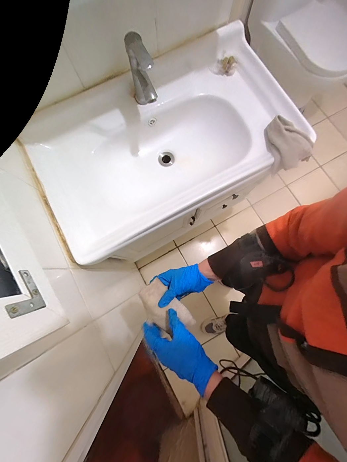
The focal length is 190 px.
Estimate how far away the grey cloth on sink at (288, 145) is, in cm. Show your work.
Edges: (275, 115), (275, 173)
Real span ≈ 18.0 cm
Span in the image = 173 - 115 = 58 px
Distance from the camera = focal length × real span / span in the image = 190 × 18.0 / 58 = 59.0 cm
